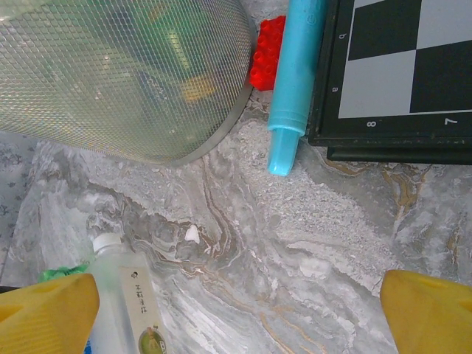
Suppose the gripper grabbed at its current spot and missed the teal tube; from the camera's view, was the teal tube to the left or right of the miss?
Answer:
right
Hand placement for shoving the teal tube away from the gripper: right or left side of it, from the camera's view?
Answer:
left
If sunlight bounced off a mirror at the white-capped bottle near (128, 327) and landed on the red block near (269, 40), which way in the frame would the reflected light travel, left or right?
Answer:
right
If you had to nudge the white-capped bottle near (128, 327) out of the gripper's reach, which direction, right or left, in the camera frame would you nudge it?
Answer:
left
